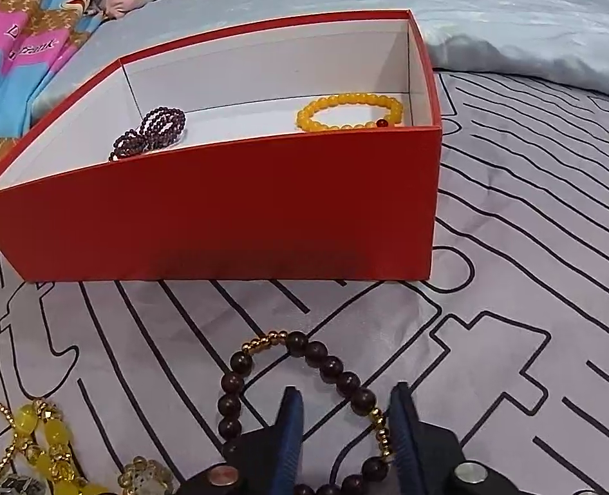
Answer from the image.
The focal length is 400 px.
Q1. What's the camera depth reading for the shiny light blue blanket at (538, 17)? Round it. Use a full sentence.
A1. The estimated depth of the shiny light blue blanket at (538, 17) from the camera is 13 inches.

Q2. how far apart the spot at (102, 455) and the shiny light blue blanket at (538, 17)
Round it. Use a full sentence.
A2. The straight-line distance between the spot at (102, 455) and the shiny light blue blanket at (538, 17) is 20 inches.

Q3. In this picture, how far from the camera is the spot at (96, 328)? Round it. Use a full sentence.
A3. The spot at (96, 328) appears at a camera distance of 6 inches.

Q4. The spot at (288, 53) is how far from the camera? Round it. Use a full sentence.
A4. From where the picture was taken, the spot at (288, 53) is about 10 inches away.

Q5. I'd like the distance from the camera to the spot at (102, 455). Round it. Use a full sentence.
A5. The range from the camera to the spot at (102, 455) is 5 inches.

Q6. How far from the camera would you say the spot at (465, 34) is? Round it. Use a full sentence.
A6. The range from the camera to the spot at (465, 34) is 11 inches.

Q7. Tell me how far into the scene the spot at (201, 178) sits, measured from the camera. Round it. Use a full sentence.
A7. The photo places the spot at (201, 178) at a depth of 5 inches.

